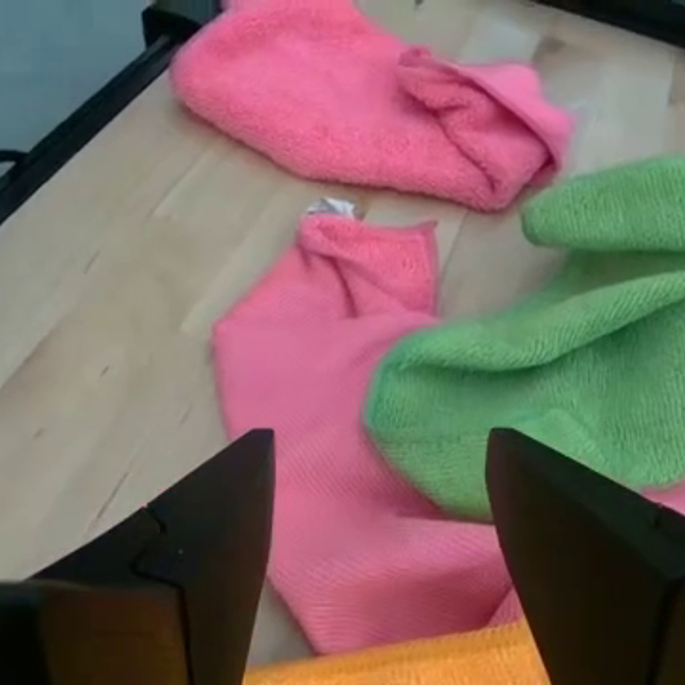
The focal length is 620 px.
How far does the pink towel located at (320, 438) sit from the gripper fingertips? In cm, please. Just the number.
12.0
